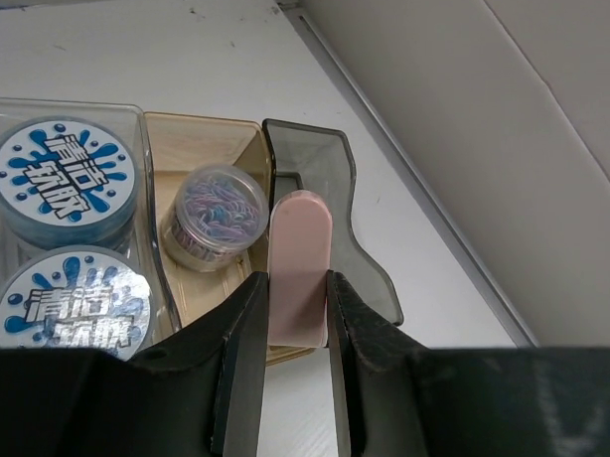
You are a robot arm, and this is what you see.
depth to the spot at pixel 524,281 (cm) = 47.1
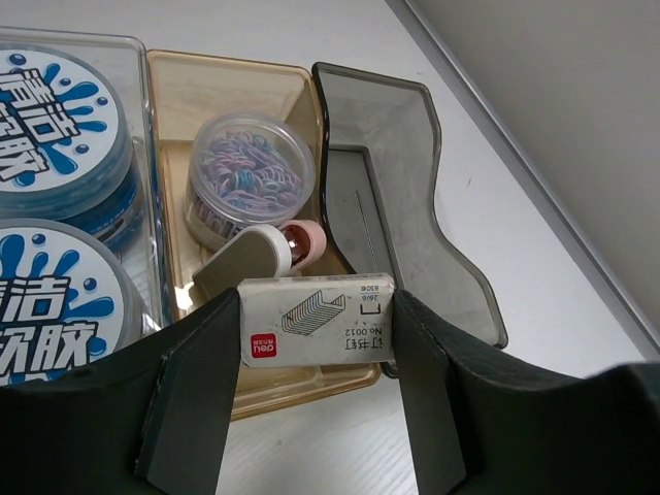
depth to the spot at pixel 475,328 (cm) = 21.3
